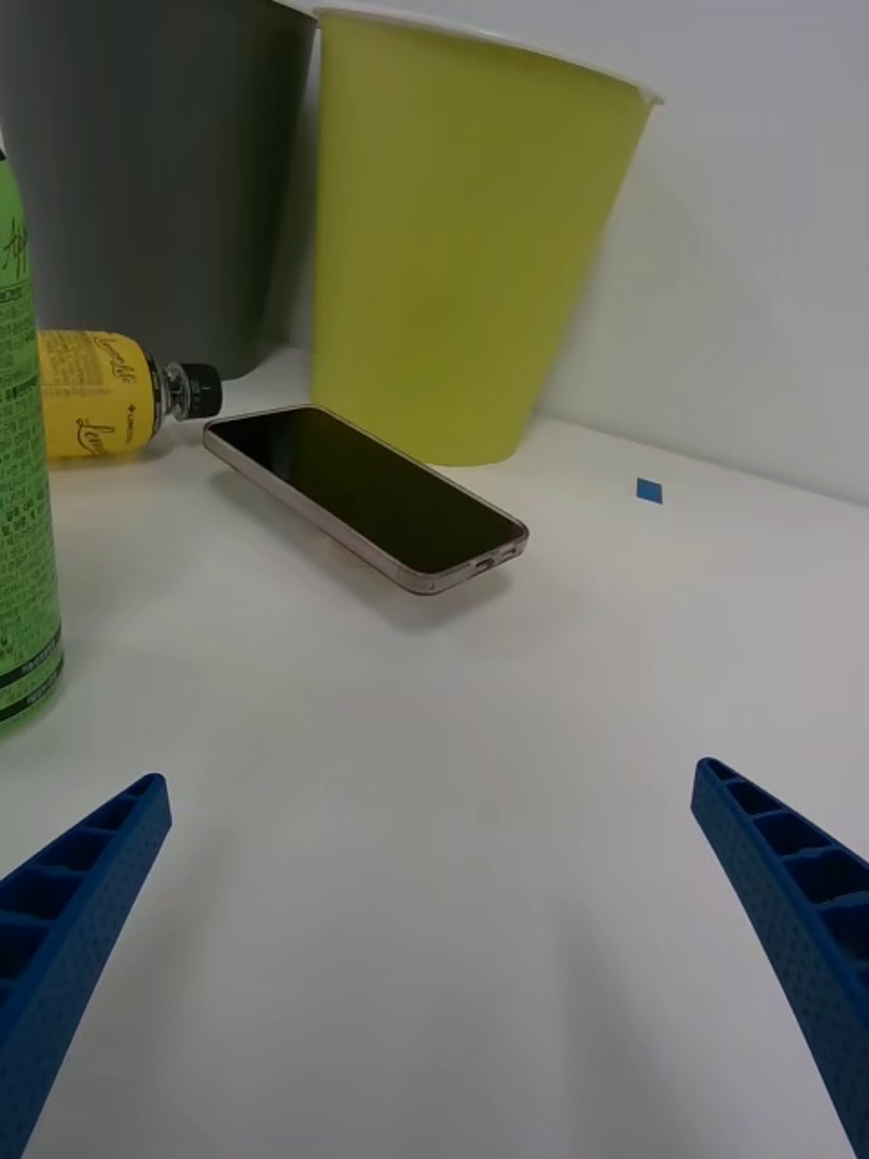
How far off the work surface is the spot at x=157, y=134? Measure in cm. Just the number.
15.2
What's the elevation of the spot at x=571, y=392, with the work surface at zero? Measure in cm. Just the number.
2.4
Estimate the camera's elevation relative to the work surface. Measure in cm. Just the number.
18.8
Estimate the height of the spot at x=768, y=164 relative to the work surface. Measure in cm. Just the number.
21.5
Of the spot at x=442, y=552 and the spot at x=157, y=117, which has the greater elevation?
spot at x=157, y=117
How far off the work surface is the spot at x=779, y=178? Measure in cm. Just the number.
20.9
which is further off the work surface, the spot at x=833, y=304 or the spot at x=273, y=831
spot at x=833, y=304
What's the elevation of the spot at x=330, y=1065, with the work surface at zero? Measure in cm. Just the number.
0.0
